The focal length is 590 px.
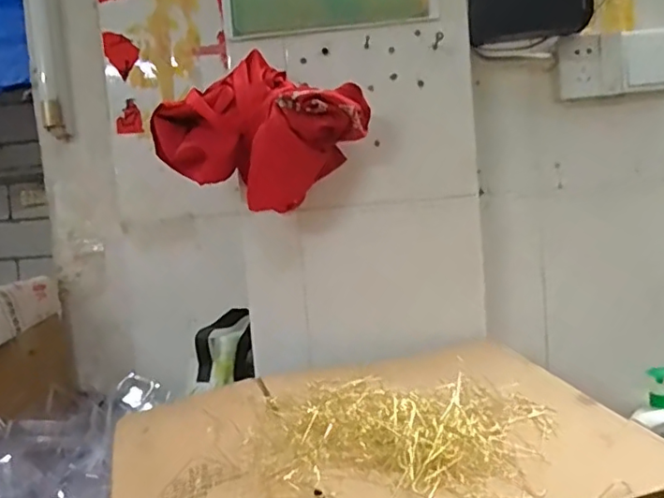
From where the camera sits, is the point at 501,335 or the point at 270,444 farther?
the point at 501,335

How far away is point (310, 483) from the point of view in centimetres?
51.5

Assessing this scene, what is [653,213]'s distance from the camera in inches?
38.51

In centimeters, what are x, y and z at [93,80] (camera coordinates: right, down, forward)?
(-41.1, -29.1, 98.7)

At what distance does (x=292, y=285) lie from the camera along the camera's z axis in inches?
34.32

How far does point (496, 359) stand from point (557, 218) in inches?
13.23

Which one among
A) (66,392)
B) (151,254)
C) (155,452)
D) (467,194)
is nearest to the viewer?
(155,452)

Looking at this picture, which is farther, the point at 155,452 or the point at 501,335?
the point at 501,335

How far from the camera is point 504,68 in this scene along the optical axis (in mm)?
940

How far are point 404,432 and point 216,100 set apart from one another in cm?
46.8

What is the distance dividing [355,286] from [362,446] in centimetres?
32.6

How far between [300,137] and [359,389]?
0.315m

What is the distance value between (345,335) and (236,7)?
0.503 m

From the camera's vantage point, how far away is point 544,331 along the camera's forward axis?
1.008m

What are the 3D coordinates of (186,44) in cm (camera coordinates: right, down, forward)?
(-24.8, -34.9, 98.6)

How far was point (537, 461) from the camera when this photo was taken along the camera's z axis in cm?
55.8

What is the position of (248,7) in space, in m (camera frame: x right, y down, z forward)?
(-0.121, -0.350, 0.840)

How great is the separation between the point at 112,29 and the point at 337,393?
0.734 metres

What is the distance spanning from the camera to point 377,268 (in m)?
0.854

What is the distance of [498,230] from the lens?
1.000m

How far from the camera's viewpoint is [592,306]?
101.0cm

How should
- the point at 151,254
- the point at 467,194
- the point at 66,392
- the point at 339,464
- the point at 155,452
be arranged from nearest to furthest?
1. the point at 339,464
2. the point at 155,452
3. the point at 467,194
4. the point at 66,392
5. the point at 151,254
